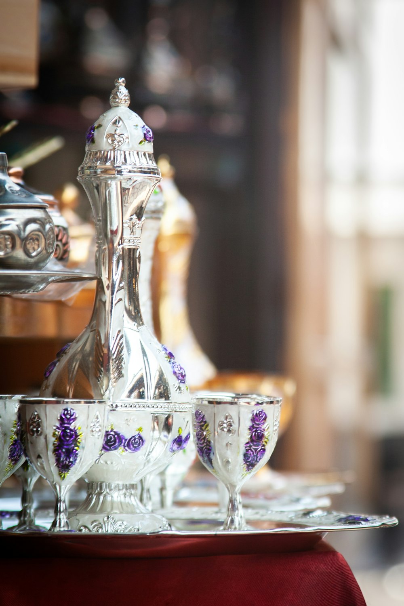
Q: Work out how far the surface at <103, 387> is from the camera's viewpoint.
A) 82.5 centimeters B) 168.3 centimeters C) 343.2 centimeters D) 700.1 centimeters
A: A)
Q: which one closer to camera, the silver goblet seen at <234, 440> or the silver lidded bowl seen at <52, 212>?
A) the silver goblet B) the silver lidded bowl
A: A)
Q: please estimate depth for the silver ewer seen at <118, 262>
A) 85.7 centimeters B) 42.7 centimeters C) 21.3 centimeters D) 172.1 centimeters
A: A)
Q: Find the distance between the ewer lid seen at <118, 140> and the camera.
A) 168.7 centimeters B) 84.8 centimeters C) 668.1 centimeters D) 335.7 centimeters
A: B)
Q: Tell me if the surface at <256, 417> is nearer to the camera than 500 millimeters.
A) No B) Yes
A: A)
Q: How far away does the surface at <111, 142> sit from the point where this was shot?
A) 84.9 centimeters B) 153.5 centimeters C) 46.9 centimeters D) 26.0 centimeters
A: A)
